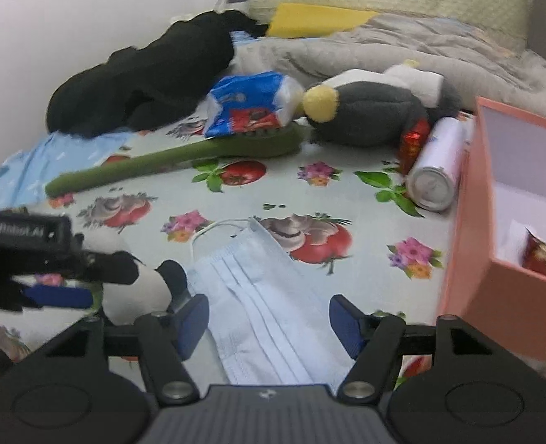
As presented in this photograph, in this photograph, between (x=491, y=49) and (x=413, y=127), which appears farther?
(x=491, y=49)

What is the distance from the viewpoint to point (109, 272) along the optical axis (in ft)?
0.558

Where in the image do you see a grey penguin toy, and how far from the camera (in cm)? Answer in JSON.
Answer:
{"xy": [372, 107], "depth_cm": 36.3}

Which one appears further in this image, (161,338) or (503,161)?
(503,161)

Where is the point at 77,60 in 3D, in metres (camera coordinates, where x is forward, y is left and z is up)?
(1.138, 0.959, 0.802)

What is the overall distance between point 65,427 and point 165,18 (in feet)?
7.105

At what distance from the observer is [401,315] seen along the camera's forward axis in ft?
0.762

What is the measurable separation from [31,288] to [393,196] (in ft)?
1.284

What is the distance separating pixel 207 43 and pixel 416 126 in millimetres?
507

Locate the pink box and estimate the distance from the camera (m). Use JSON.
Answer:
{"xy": [514, 294], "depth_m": 0.112}

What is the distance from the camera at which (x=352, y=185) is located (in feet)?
1.267

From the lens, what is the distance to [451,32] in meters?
0.807

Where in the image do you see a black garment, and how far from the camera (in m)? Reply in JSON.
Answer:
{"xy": [139, 90], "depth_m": 0.576}

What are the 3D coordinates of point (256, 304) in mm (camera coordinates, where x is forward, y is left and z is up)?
(256, 14, -70)

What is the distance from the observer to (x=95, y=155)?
543 mm

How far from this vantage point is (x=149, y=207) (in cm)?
38.4

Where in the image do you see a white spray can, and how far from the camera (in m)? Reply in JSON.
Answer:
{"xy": [436, 164], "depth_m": 0.310}

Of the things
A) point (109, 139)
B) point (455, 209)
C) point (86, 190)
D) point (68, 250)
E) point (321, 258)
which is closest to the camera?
point (68, 250)

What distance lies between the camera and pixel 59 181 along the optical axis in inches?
16.80

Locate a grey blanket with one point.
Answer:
(409,48)

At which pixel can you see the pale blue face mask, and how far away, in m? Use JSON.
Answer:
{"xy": [259, 298], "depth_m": 0.262}

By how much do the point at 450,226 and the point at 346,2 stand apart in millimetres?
1803

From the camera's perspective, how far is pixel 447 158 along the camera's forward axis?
0.324 metres
